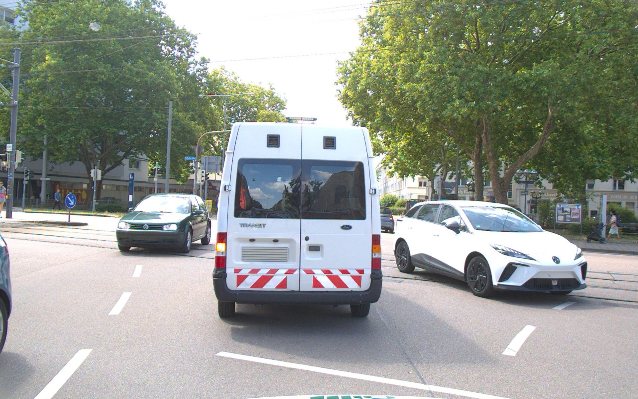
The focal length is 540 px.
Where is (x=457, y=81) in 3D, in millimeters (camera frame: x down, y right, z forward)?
(-5605, 6826, 27601)

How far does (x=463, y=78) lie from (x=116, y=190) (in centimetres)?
5823

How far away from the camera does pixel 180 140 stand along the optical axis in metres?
50.0

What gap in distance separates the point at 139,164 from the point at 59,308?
2953 inches

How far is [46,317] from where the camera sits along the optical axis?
21.2 feet

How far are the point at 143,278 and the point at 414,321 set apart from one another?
5.18 metres

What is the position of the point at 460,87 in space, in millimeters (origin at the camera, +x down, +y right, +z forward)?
(-5360, 7047, 27788)

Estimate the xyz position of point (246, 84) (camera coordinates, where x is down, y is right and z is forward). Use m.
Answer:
(-14.56, -10.67, 73.78)

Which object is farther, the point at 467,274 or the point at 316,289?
the point at 467,274

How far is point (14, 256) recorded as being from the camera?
194 inches

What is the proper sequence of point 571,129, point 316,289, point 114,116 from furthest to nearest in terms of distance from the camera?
point 114,116
point 571,129
point 316,289

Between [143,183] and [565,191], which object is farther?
[143,183]

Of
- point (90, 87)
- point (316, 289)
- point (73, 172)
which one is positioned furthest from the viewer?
point (73, 172)

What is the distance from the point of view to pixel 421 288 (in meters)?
9.28

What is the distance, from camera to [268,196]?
829 cm

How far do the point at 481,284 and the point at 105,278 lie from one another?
6.46 metres

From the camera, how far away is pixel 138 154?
6760 cm

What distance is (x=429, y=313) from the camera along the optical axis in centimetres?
716

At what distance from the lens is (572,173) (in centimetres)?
3808

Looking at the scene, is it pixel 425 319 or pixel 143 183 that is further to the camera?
pixel 143 183

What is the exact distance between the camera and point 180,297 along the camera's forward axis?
7.97 metres

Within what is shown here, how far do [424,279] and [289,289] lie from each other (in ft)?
16.9

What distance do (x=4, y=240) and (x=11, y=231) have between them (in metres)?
0.18
